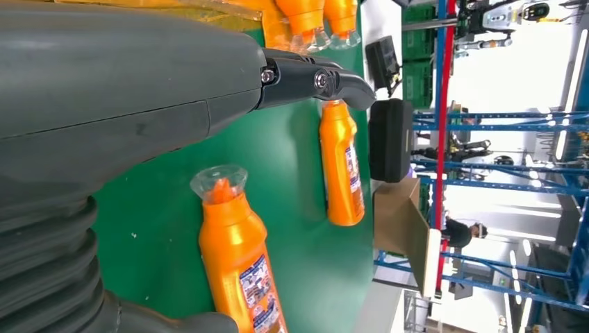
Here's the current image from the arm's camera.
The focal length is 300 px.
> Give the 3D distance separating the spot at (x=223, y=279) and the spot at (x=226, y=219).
around 0.073 meters
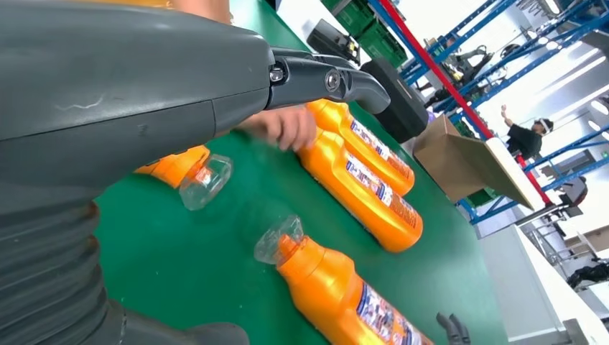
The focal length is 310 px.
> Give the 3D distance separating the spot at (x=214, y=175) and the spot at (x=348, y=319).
around 0.196 meters
